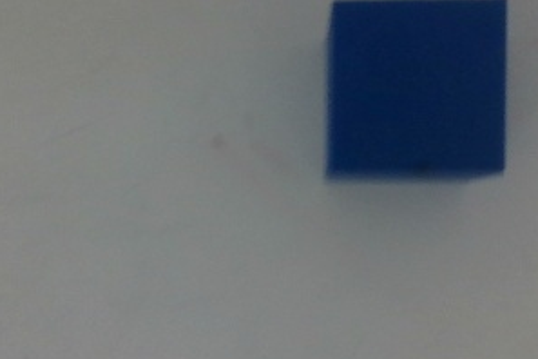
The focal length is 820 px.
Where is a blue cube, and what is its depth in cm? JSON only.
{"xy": [417, 64], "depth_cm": 24.1}
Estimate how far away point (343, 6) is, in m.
0.24
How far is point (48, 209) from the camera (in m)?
0.30
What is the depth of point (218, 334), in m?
0.30
